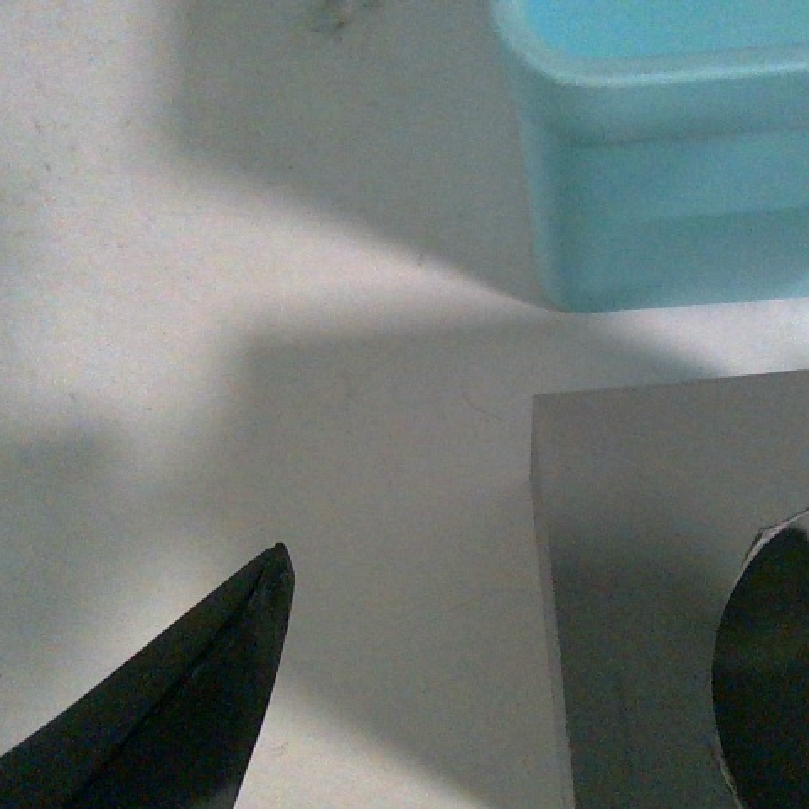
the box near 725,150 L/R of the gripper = right
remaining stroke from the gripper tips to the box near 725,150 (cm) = 3
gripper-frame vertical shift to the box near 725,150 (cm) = up 5
